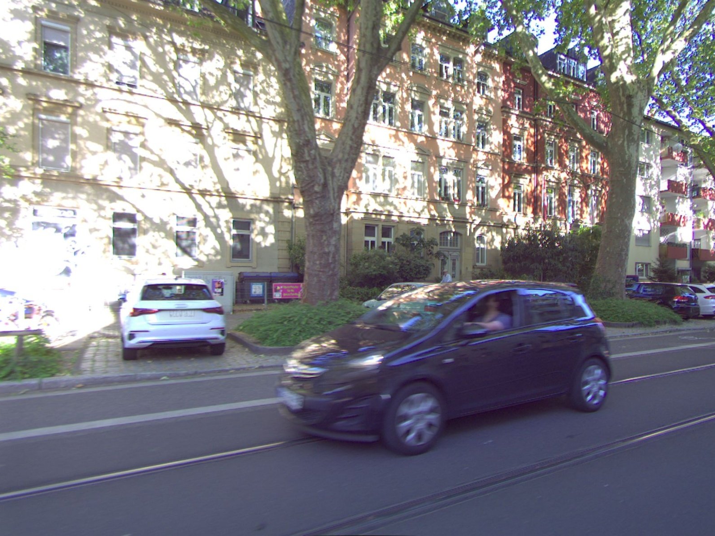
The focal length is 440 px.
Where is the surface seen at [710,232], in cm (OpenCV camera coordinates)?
(3539, -335, 4345)

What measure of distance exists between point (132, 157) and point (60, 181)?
9.16ft

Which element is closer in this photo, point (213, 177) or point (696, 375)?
point (696, 375)

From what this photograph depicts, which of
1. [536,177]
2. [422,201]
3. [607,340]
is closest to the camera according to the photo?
[607,340]

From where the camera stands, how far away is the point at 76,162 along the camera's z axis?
17.6 metres

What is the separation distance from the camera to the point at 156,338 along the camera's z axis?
753 centimetres

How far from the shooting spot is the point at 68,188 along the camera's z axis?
57.2 feet

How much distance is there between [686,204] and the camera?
40.9m

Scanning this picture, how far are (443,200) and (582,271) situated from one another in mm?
10396

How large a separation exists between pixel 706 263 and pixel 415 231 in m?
32.9

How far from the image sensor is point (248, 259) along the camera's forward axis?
2085cm

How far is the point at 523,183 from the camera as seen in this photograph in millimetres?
30057

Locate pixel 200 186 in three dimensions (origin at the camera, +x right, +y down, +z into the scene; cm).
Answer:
(-695, -347, 1972)

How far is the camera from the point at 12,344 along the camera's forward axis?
6.78 metres

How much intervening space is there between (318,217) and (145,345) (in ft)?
14.2

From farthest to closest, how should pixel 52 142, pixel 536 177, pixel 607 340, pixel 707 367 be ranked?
pixel 536 177 → pixel 52 142 → pixel 707 367 → pixel 607 340

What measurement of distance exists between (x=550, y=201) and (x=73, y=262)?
2888cm

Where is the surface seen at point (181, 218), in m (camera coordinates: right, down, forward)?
(-7.74, -2.09, 19.53)

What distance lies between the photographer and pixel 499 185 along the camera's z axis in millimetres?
28981

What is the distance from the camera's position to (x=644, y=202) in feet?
123

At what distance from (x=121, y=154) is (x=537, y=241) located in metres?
24.4

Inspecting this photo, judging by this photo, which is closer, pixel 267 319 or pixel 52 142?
pixel 267 319

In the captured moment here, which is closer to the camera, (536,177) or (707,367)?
(707,367)
